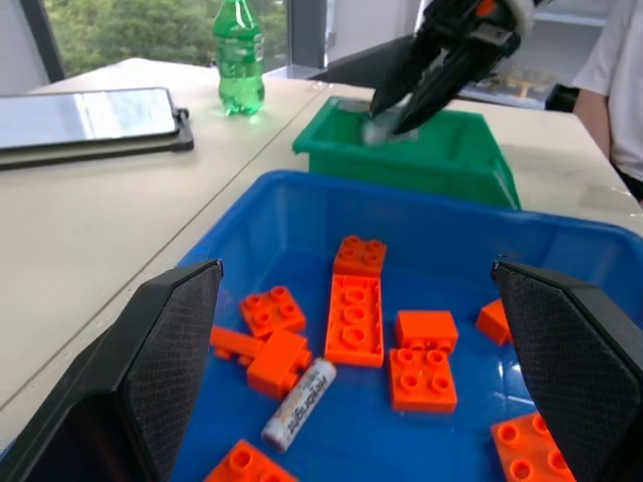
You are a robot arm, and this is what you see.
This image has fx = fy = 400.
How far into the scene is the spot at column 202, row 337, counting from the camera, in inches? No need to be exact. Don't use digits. three inches
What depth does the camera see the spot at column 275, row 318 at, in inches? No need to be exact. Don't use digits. nine inches
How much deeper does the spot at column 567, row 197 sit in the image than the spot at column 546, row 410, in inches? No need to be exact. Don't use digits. thirteen inches
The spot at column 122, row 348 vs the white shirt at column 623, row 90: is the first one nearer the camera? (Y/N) Y
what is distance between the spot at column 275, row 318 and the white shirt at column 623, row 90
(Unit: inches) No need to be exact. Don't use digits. thirty-eight inches
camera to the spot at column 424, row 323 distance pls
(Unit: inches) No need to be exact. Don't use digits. nine inches
